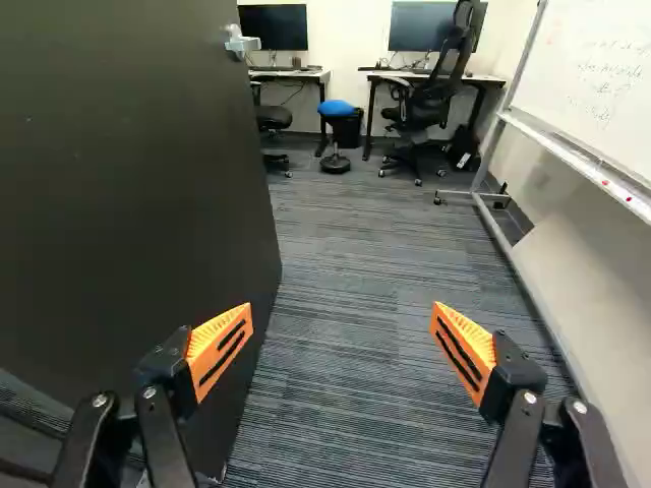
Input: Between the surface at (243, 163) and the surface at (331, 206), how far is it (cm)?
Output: Approximately 122.0 centimeters
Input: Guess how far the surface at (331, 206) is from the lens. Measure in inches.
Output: Approximately 76.4 inches
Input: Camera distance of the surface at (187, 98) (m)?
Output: Approximately 0.463 meters
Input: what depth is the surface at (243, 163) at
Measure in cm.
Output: Approximately 75.2 centimeters
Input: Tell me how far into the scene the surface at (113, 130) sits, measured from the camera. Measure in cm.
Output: Approximately 31.3 centimeters
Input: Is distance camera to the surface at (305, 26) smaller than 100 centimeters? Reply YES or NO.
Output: NO
